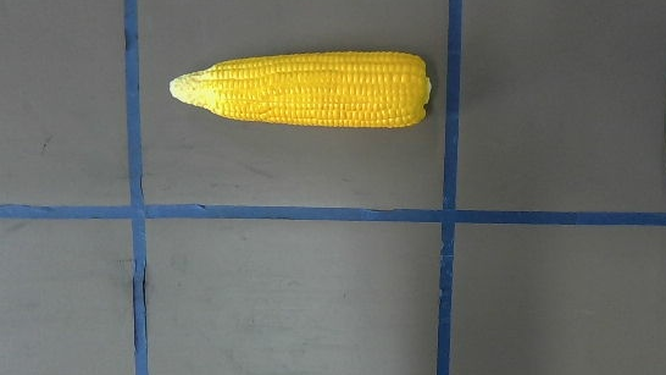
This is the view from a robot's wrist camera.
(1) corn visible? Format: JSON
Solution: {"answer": true}
